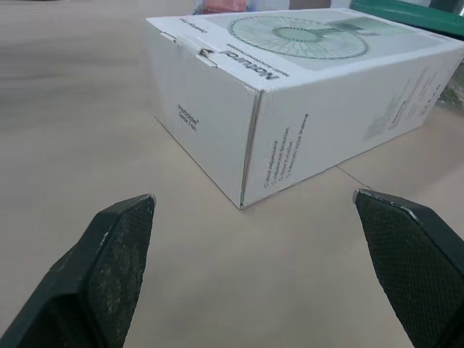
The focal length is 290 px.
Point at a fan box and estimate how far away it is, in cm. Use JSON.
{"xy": [304, 94], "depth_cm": 16.3}
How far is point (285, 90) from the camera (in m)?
0.152
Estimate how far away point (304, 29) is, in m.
0.240
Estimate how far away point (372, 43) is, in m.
0.229
